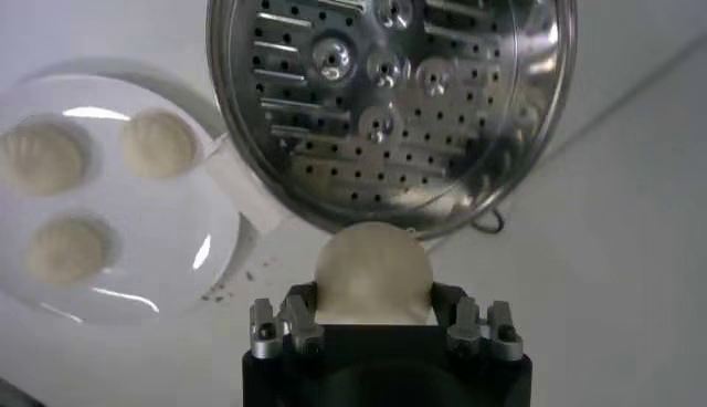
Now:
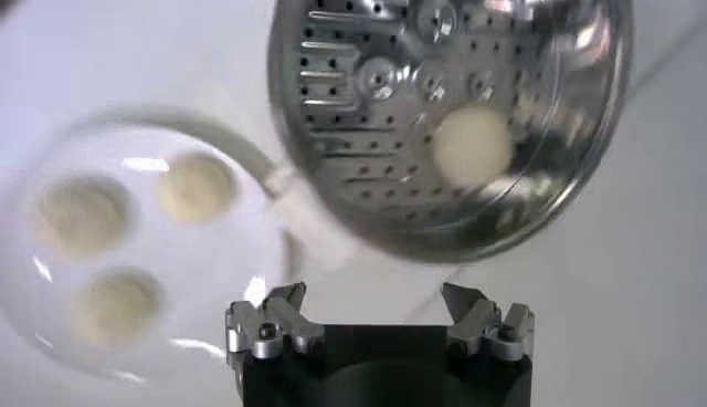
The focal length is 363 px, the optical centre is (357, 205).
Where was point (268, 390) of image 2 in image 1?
on the gripper
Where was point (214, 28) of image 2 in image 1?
out of view
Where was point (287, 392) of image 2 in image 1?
on the gripper
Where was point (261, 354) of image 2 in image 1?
on the gripper
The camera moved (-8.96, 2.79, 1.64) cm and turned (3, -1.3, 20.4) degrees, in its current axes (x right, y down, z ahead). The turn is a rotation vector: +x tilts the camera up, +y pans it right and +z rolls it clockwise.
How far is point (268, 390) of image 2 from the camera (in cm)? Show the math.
In image 1: it moves with the camera, so can't triangulate
Estimated depth ≈ 13.0 cm
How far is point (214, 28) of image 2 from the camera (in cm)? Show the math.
In image 1: out of view, so can't triangulate
Estimated depth ≈ 40.3 cm
